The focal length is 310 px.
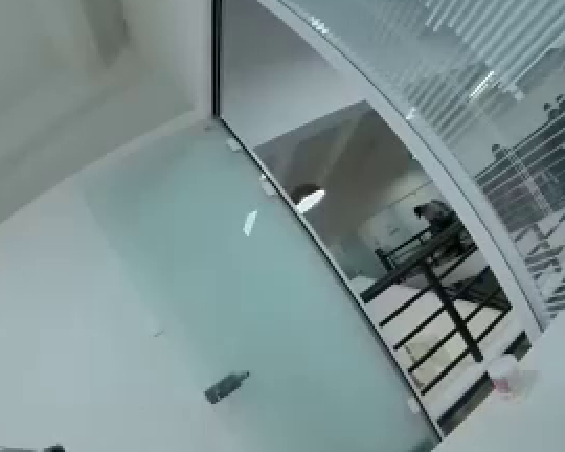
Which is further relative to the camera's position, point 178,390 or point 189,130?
point 189,130

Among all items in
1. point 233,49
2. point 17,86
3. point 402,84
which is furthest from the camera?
point 233,49

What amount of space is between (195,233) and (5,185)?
1229 millimetres

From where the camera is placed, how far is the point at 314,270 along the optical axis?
5.377 ft

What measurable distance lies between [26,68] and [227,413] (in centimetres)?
258.9

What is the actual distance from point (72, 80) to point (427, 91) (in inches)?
85.34

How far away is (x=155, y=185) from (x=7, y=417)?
1.461 m

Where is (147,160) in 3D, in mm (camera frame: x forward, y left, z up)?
(1723, 736, 396)

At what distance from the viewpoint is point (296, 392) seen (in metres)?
1.359

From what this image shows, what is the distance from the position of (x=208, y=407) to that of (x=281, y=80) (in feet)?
7.324

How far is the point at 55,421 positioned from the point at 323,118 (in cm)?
249.3

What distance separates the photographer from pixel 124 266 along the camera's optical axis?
1.449 m

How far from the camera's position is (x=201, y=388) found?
4.194 feet

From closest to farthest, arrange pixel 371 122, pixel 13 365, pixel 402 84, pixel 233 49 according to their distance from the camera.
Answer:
1. pixel 402 84
2. pixel 13 365
3. pixel 233 49
4. pixel 371 122

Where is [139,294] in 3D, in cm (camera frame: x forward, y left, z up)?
(140.7, 69.4, -30.4)

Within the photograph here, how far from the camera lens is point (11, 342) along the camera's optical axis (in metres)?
1.178

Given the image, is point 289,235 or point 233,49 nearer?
point 289,235

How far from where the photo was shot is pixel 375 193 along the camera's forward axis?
6.146 metres

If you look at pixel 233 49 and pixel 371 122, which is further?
pixel 371 122

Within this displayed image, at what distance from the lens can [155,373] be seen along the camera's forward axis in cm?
126.4

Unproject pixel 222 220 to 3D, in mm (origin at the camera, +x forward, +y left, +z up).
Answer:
(1648, 306, 33)

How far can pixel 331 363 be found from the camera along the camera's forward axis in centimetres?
145.6

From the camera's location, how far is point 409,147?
89.1 centimetres
